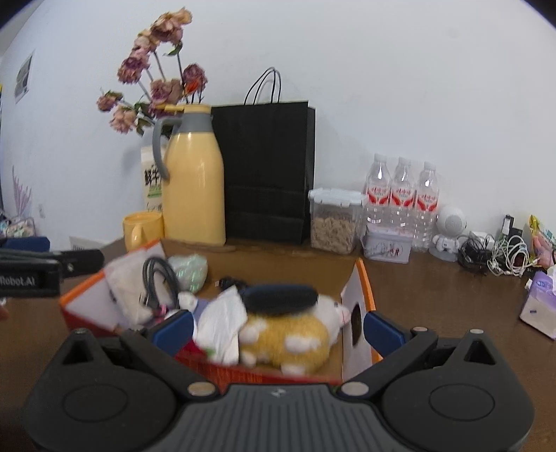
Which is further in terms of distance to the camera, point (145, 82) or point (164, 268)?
point (145, 82)

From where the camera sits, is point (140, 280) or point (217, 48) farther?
point (217, 48)

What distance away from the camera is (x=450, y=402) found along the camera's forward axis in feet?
0.131

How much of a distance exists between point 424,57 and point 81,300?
85.7cm

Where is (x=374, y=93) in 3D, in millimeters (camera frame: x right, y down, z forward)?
(241, -342, 573)

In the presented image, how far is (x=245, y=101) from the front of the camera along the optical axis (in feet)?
1.974

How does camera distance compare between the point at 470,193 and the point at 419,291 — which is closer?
the point at 419,291

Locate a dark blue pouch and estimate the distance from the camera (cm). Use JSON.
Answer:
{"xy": [281, 295], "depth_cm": 24.4}

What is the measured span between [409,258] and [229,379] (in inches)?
20.41

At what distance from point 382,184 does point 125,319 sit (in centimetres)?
58.7

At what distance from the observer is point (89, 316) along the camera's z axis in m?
0.244

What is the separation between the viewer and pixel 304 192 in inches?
22.63

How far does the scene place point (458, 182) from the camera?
563 mm

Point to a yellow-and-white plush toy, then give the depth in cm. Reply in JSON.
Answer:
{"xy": [290, 334], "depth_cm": 22.7}

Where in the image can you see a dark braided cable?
[158,278]

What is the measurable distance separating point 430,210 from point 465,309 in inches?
11.08

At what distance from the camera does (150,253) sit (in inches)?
15.13

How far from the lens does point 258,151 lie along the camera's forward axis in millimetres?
585

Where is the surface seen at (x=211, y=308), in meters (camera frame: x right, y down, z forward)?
(-0.078, 0.095, 0.288)

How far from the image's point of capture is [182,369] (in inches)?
2.36
